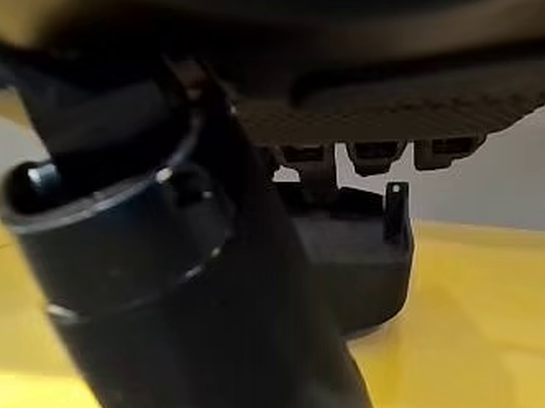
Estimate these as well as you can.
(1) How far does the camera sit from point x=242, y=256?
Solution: ~0.060 meters.
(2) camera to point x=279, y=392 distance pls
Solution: ~0.063 meters.
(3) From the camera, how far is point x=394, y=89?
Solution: ~0.061 meters.
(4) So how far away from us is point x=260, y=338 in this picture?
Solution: ~0.061 meters.
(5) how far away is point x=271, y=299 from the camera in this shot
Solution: ~0.062 meters.
